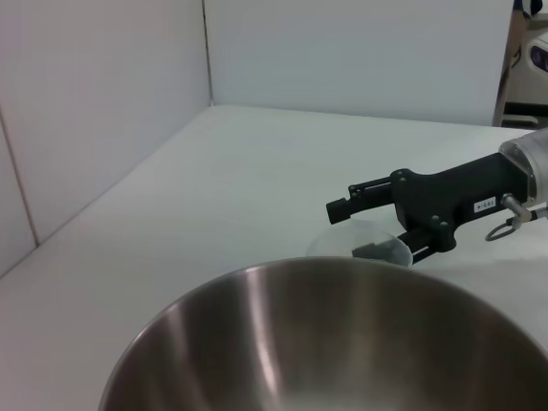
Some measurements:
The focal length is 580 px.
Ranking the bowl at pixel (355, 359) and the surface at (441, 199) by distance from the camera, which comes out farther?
The surface at (441, 199).
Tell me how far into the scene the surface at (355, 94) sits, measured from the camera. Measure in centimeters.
81.3 cm.
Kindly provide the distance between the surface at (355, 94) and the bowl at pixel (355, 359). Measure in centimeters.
50.8 cm.
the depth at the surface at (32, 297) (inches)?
19.1 in.
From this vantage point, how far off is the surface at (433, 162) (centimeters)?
67.6 cm.
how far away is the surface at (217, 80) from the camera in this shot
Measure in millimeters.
865 mm.
